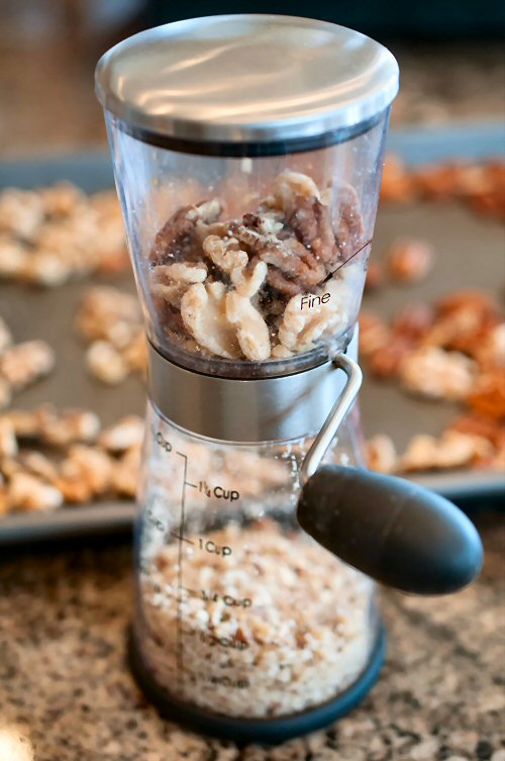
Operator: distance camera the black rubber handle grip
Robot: 40.0 cm.
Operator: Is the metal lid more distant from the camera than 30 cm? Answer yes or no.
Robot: Yes
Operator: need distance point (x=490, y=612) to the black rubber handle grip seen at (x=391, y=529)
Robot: About 15.5 cm apart.
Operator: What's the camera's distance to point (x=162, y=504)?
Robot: About 48.2 cm from the camera.
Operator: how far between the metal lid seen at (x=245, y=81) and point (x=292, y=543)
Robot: Roughly 16.6 cm.
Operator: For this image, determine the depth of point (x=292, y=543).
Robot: About 48.8 cm from the camera.
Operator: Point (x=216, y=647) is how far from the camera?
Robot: It's 47.5 cm away.
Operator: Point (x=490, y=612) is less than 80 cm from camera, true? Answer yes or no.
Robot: Yes
